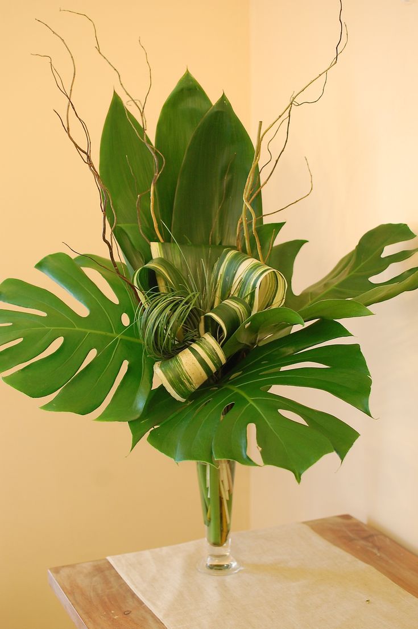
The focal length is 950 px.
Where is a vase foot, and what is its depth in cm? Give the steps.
Position in the image: (219, 561)
Endpoints: (198, 562), (237, 561)
Apparent size = √((237 − 198)² + (562 − 561)²) = 39 px
Actual size ≈ 6.7 cm
Distance from the camera = focal length × actual size ÷ apparent size = 950 × 6.7 ÷ 39 = 163.2 cm
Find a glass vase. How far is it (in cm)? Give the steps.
Position in the image: (217, 516)
Endpoints: (215, 462), (219, 575)
Apparent size = √((219 − 215)² + (575 − 462)²) = 113 px
Actual size ≈ 19.2 cm
Distance from the camera = focal length × actual size ÷ apparent size = 950 × 19.2 ÷ 113 = 161.4 cm
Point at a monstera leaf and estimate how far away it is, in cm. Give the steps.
Position in the image: (266, 408)
Endpoints: (133, 443), (368, 372)
Apparent size = √((368 − 133)² + (443 − 372)²) = 245 px
Actual size ≈ 36.7 cm
Distance from the camera = focal length × actual size ÷ apparent size = 950 × 36.7 ÷ 245 = 142.3 cm
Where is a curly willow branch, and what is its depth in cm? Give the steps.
Position in the image: (143, 122)
Endpoints: (86, 14), (163, 239)
Apparent size = √((163 − 86)² + (239 − 14)²) = 238 px
Actual size ≈ 37.9 cm
Distance from the camera = focal length × actual size ÷ apparent size = 950 × 37.9 ÷ 238 = 151.3 cm
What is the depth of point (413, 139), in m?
1.671
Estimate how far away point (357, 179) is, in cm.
184.1
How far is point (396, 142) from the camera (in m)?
1.714
